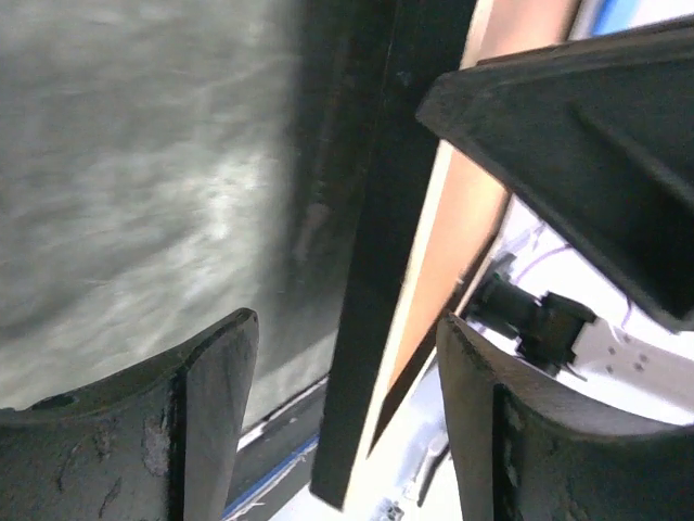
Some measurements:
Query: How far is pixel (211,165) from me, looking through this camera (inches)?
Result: 6.5 inches
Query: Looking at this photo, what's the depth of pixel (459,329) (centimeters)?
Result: 12.2 centimeters
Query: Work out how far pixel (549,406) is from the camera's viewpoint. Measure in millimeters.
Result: 74 millimeters
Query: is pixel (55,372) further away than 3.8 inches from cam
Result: Yes
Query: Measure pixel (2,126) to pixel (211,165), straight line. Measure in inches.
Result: 2.5 inches
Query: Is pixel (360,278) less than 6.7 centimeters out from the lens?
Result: No
